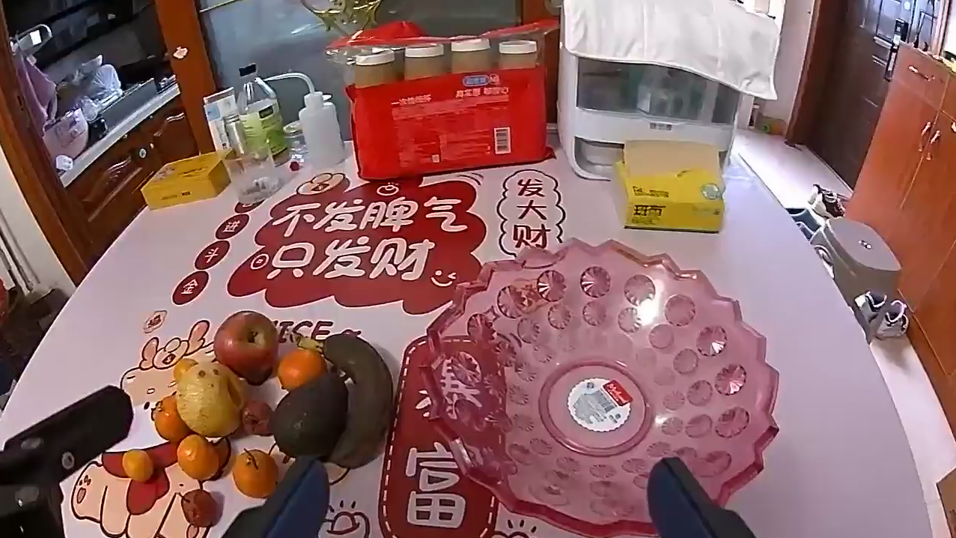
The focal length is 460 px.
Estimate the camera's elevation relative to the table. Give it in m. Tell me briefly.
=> It's 0.33 metres up.
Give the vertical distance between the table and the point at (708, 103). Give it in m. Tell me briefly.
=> It's 0.14 metres up.
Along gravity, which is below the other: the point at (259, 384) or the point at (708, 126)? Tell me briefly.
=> It's the point at (259, 384).
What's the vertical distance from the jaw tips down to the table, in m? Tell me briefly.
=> The drop is 0.20 metres.
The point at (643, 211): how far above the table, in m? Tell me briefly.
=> It's 0.03 metres up.
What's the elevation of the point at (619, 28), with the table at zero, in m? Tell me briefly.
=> It's 0.23 metres up.
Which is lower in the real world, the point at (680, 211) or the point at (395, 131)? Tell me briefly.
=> It's the point at (680, 211).
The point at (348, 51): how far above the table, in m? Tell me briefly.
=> Its height is 0.20 metres.
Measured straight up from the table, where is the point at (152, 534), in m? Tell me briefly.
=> It's 0.00 metres up.
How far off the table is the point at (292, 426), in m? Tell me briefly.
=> Its height is 0.04 metres.
